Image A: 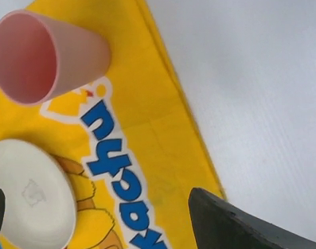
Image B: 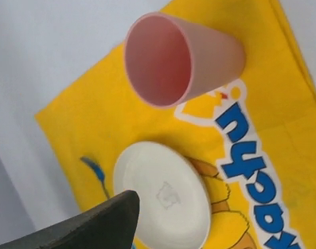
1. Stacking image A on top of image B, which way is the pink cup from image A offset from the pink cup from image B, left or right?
Left.
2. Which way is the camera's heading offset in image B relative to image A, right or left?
Left.
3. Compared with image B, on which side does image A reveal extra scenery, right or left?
Right.
